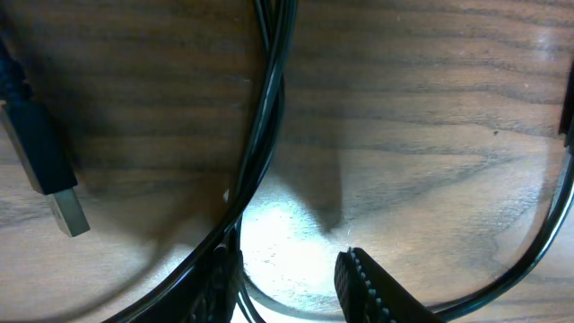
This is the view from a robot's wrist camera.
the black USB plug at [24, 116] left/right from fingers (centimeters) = left 6
